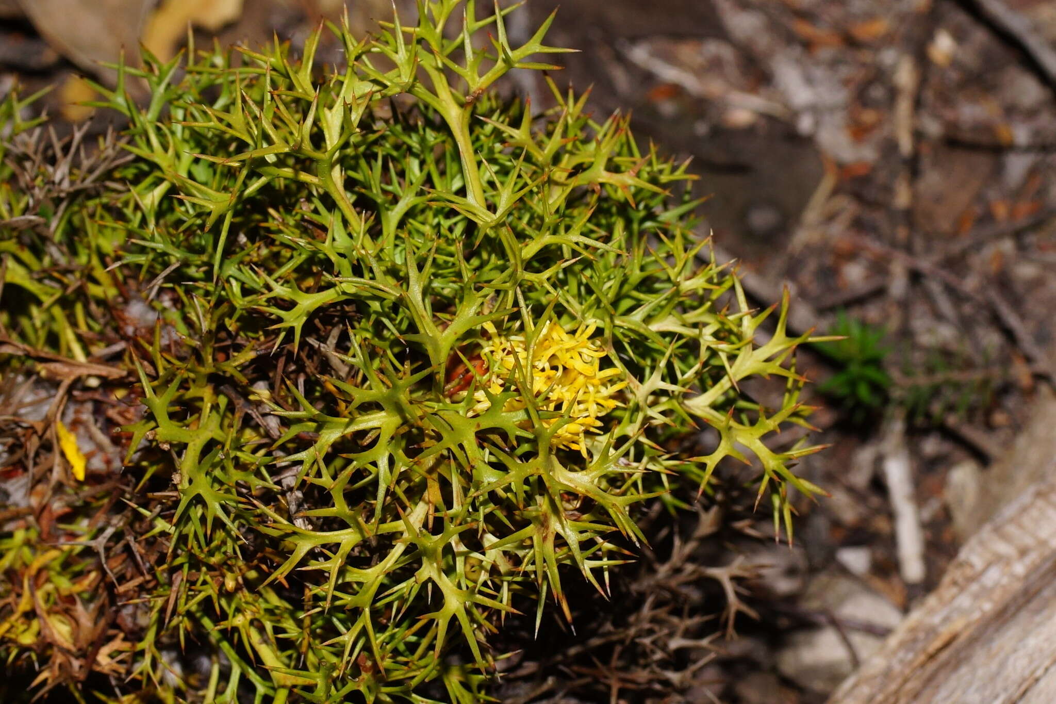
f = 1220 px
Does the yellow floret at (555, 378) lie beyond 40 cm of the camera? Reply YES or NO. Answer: NO.
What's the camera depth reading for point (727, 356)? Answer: 22.2 cm.
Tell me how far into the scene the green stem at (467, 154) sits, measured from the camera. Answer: 20.8 cm.
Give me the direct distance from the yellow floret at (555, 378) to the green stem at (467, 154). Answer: 4.2 cm.
